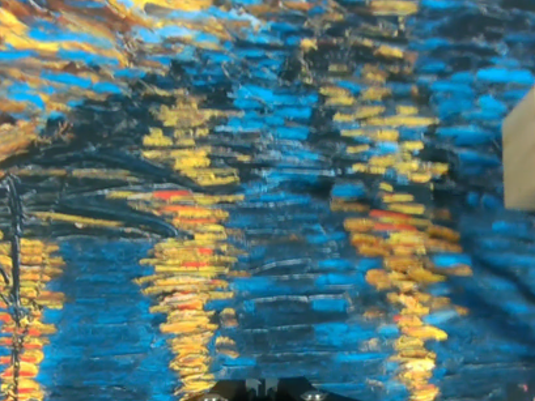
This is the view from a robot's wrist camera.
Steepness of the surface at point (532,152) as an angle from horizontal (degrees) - 88 deg
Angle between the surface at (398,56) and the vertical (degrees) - 90 deg
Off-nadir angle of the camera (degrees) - 14 deg
